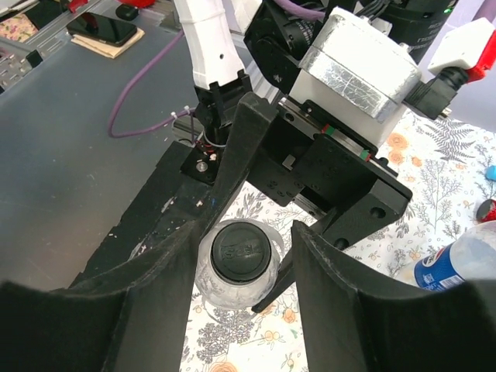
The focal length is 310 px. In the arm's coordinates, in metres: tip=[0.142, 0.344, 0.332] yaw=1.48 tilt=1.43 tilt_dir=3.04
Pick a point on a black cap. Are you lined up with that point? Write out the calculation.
Black cap: at (242, 253)
Going straight down, the gripper lands at: (245, 228)
Gap right in the picture ≈ -0.001 m
Gap up in the picture ≈ -0.013 m
Picture right, in the arm's axes = (cos(yaw), sin(yaw)) = (cos(1.48), sin(1.48)) = (0.091, 0.996)
Picture up, in the arm's axes = (-sin(yaw), cos(yaw)) = (-0.996, 0.091)
Move = gap right × picture right + gap up × picture up = -0.001 × (0.091, 0.996) + (-0.013) × (-0.996, 0.091) = (0.013, -0.002) m
Target = tip + move = (0.142, 0.344) + (0.013, -0.002) = (0.155, 0.342) m
Length of the move = √(0.013² + (-0.002)²) = 0.013 m
Lined up (within 0.02 m)? 0.013 < 0.02, so yes
